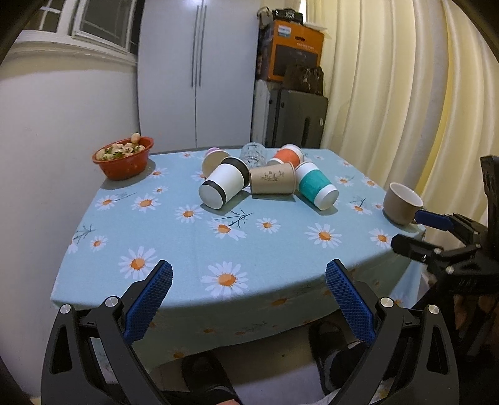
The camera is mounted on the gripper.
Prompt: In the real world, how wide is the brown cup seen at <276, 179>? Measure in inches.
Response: 2.3 inches

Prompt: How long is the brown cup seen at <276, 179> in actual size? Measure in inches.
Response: 3.5 inches

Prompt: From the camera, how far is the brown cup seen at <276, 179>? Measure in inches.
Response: 14.8 inches

